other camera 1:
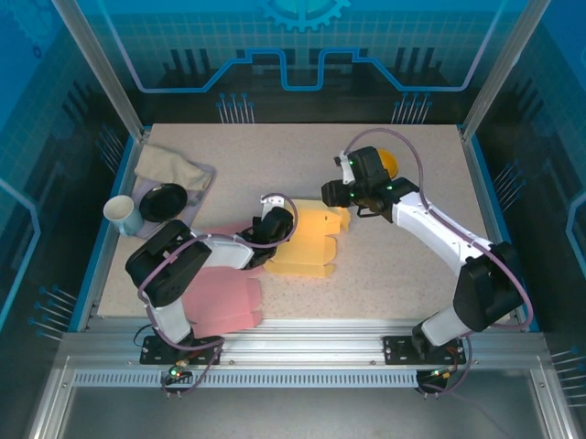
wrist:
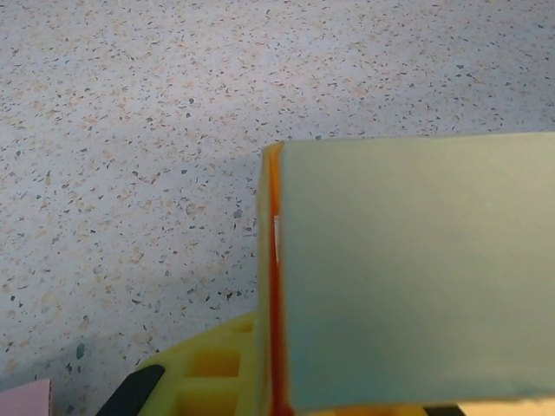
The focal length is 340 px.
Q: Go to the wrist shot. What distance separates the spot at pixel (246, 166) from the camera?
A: 17.6 cm.
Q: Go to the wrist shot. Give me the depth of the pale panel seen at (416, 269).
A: 5.0 cm.
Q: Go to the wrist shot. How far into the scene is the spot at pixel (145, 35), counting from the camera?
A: 23.6 cm.
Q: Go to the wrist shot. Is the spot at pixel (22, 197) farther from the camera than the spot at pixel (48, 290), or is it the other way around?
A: The spot at pixel (22, 197).
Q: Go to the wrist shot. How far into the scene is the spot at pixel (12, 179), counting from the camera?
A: 17.5 cm.
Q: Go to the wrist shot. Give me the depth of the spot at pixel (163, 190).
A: 17.0 cm.
